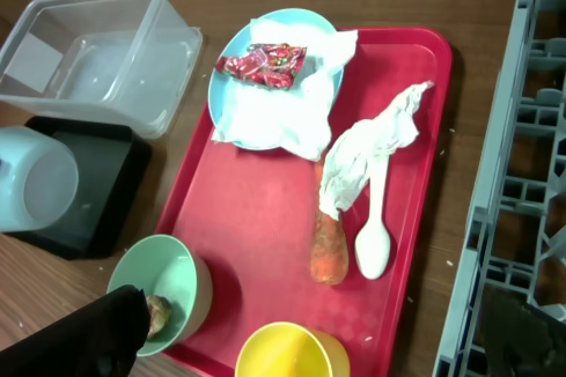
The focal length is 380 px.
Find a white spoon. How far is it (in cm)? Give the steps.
Pixel: (373, 238)
Opposite edges: (372, 157), (372, 279)
Size in the image = 279 − 157 = 122 px
True size ≈ 11.9 cm
Depth = focal length × true size / size in the image = 380 × 11.9 / 122 = 37.1 cm
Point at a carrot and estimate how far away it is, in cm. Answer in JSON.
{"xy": [329, 249], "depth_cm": 34.1}
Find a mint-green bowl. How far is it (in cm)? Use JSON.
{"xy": [159, 266], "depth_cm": 43.1}
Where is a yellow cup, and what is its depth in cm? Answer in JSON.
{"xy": [287, 349], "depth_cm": 30.8}
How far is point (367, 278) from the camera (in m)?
0.350
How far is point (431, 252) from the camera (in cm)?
34.0
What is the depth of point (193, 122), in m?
0.517
